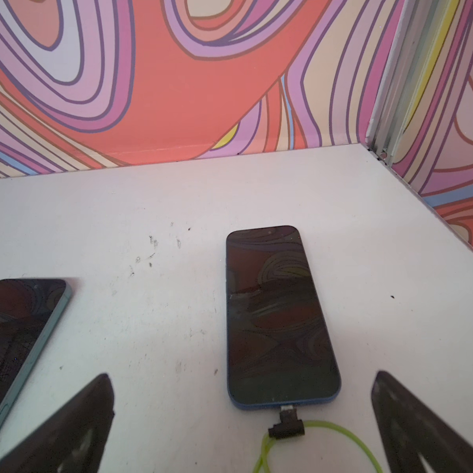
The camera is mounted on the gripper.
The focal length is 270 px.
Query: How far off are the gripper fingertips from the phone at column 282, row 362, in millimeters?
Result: ~87 millimetres
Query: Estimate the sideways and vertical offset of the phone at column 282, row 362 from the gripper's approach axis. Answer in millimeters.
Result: right 24 millimetres, then down 59 millimetres
